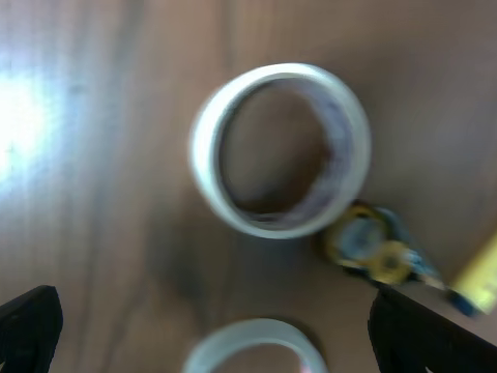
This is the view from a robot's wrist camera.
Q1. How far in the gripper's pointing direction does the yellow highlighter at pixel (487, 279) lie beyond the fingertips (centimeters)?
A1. 11.1 centimeters

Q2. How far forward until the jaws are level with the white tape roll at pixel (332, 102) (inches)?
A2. 4.3 inches

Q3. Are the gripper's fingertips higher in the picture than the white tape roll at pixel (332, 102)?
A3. No

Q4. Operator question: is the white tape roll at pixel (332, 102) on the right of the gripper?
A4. Yes

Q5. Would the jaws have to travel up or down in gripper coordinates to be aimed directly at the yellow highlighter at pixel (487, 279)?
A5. Down

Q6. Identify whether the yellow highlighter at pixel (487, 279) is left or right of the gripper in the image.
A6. Right

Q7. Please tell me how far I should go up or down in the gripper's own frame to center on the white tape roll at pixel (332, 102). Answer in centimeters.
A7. Up by 3.4 centimeters

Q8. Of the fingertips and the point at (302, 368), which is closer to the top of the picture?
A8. The fingertips

